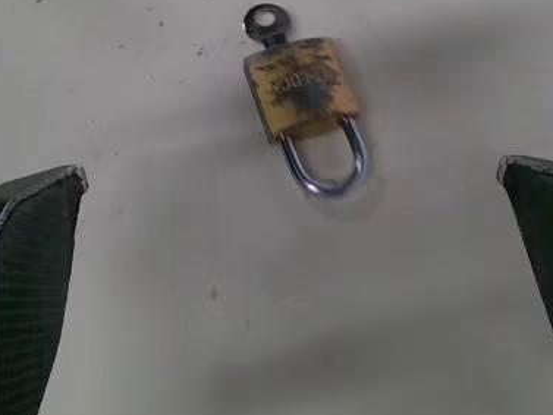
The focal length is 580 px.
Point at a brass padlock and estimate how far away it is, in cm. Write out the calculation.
Location: (302, 96)
Edges: (260, 113), (345, 83)
Span in the image = √((345 - 260)² + (113 - 83)²) = 90 px
Physical span ≈ 2.2 cm
Distance = focal length × physical span / span in the image = 580 × 2.2 / 90 = 14.2 cm
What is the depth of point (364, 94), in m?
0.15
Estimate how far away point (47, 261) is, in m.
0.08
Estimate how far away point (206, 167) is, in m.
0.14
